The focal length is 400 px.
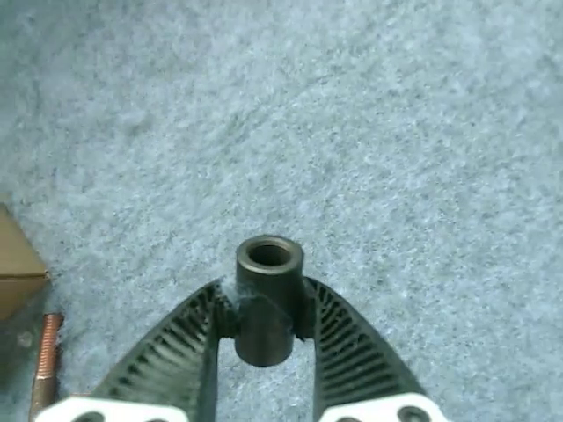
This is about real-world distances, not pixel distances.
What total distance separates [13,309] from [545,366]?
250 mm

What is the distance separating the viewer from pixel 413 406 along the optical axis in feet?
0.248

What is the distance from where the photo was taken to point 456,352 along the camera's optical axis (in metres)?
0.166

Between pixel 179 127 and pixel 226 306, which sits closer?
pixel 226 306

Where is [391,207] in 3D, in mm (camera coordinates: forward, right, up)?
(177, 45, 2)

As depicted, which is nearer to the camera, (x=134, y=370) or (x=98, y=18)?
(x=134, y=370)

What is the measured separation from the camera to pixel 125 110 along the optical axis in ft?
0.686

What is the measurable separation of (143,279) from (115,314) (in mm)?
22

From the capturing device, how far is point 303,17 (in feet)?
0.644

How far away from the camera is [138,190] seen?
0.202 meters

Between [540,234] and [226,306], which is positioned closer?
[226,306]

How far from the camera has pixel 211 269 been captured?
0.189 m

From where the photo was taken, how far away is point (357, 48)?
18.9cm

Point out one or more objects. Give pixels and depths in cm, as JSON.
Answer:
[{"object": "black sleeve", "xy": [270, 258], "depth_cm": 12.0}, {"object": "bolt", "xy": [44, 364], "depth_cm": 19.3}]

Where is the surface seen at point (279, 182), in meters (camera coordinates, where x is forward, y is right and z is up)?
(0.188, -0.006, 0.014)

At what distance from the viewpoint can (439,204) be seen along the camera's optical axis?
17.4cm

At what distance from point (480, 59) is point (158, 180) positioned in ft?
0.530

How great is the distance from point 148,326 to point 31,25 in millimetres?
186
